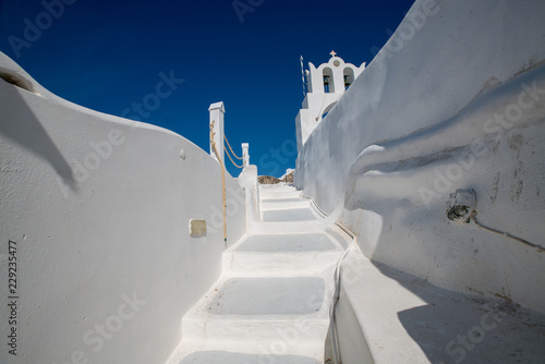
the white post at column 217, row 128 to the white step at column 263, row 310 dist (metres)	2.7
the white post at column 217, row 128 depth beyond the white step at column 263, row 310 (metres)	1.8
the point at column 544, row 311 z distance from camera (metres)	1.7
the point at column 473, row 277 vs the point at column 9, row 104 nearer	point at column 9, row 104
